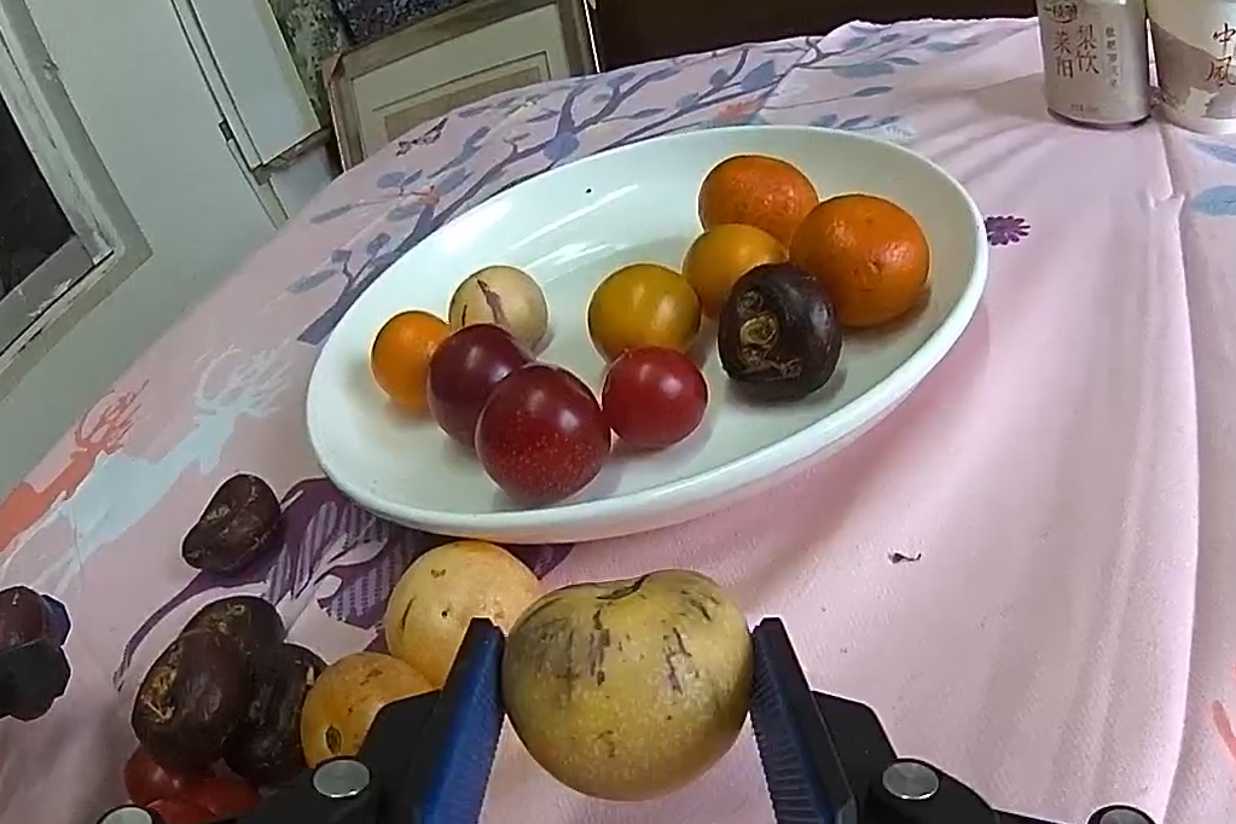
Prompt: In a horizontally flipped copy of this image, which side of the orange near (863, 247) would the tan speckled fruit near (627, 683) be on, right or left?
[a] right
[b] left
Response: a

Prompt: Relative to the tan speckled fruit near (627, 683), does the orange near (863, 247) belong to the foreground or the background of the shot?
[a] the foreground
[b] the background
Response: b

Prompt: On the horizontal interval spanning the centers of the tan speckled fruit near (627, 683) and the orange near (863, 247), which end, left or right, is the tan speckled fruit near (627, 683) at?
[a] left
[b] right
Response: a

